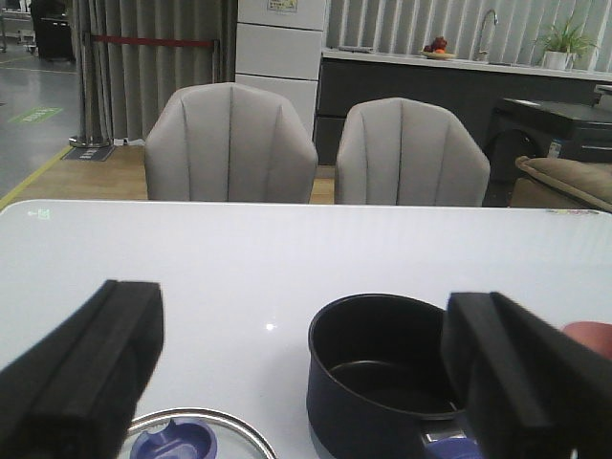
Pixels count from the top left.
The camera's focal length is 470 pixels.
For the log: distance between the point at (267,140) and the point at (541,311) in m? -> About 0.945 m
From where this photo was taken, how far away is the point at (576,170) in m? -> About 1.744 m
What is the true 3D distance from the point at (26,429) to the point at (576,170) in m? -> About 1.976 m
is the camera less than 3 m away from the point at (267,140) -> Yes
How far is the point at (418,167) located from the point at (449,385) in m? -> About 1.089 m
